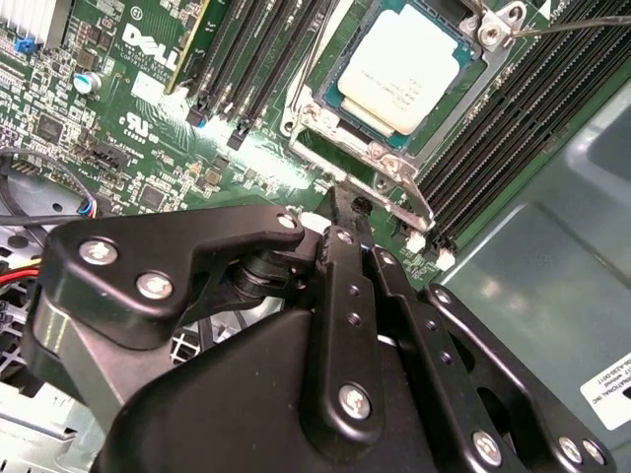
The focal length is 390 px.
<question>Depth estimate for the cpu located at [405, 65], please. Answer in cm.</question>
<answer>16.9</answer>
<question>How far from the camera would you say point [247, 101] is in cm?</question>
<answer>18.3</answer>
<question>camera to the cover located at [380, 158] distance pls
Answer in cm.</question>
<answer>19.4</answer>
